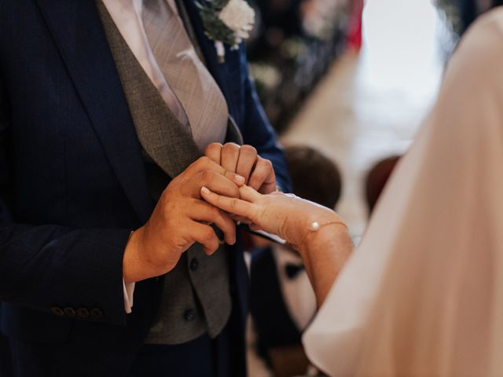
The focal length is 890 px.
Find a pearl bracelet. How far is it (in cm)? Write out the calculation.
Location: (319, 226)
Edge pixels: (307, 227), (345, 224)
Size in pixels = √((345 - 307)² + (227 - 224)²) = 38 px
Physical size ≈ 4.5 cm
Distance = focal length · physical size / size in pixels = 890 · 4.5 / 38 = 105.4 cm
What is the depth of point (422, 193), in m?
0.852
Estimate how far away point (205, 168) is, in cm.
111.8
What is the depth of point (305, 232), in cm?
107.0
